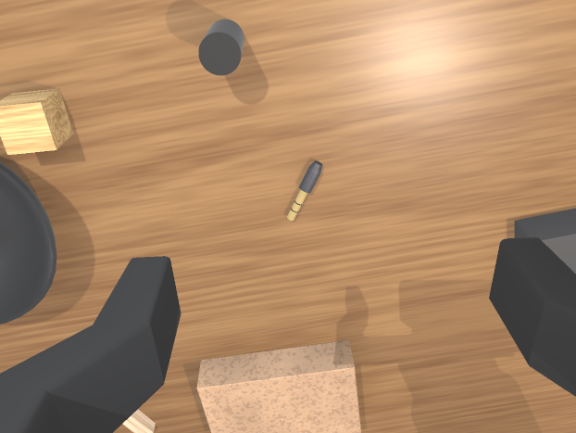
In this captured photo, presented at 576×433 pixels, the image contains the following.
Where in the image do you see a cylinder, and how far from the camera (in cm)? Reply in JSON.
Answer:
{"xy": [221, 47], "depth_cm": 29.3}

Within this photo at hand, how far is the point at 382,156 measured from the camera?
39.1cm

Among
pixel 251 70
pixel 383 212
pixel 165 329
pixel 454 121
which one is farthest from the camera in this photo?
pixel 383 212

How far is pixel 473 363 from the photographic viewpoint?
510mm

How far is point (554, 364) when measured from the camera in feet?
0.31

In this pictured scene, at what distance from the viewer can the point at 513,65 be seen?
0.36 meters

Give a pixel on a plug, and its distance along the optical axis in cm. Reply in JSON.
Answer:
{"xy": [306, 187], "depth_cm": 39.0}

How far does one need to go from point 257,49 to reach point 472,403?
0.44 metres

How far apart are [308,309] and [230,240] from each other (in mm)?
104

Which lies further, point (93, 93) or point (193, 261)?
point (193, 261)

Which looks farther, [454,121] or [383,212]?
[383,212]

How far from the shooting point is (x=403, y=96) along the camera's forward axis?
1.208 feet

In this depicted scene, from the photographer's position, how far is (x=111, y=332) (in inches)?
3.43

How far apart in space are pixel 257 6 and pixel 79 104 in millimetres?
149

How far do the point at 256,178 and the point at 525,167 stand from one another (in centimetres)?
22.1

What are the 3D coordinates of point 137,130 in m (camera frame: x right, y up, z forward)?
(-0.114, 0.065, 0.372)

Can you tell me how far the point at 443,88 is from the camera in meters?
0.37

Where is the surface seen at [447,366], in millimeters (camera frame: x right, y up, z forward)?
(165, -154, 510)

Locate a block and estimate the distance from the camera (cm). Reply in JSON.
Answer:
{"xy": [32, 121], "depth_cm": 33.1}

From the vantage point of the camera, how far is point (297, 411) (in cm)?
48.0
